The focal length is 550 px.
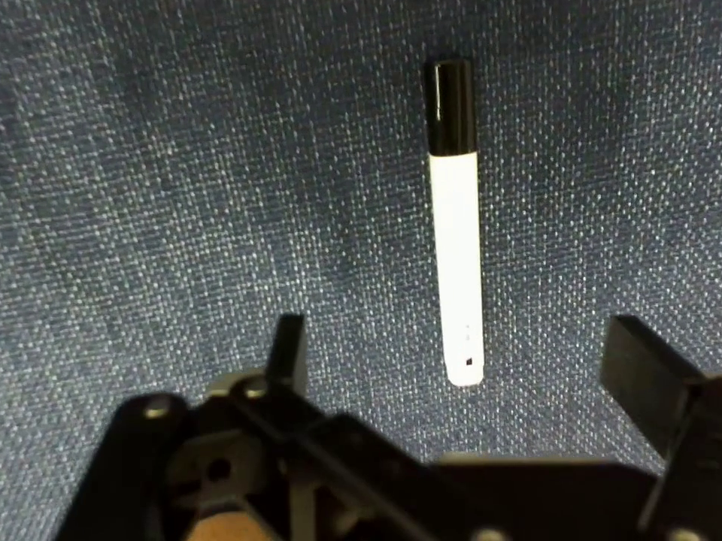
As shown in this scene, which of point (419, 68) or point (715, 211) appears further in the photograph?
point (715, 211)

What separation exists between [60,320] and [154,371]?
0.04 m

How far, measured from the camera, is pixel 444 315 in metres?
0.24

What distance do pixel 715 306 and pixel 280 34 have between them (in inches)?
8.96

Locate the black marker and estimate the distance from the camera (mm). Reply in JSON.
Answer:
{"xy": [457, 248], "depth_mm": 227}

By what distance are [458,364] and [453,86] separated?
0.393 ft

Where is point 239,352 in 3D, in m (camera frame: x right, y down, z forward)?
(-0.053, 0.036, 0.241)

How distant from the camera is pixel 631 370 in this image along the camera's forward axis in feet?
0.47

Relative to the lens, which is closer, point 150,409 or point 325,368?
point 150,409

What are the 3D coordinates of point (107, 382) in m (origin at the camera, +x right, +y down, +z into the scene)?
(-0.112, 0.050, 0.241)

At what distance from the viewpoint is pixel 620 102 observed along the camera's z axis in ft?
0.72

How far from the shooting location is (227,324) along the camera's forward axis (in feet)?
0.77

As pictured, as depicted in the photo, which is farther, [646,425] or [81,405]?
[81,405]

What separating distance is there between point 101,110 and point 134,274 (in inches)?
2.54

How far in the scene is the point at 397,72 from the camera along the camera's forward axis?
0.20m

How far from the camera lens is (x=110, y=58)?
0.19m

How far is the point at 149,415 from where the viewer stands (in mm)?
104

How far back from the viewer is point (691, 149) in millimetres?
230
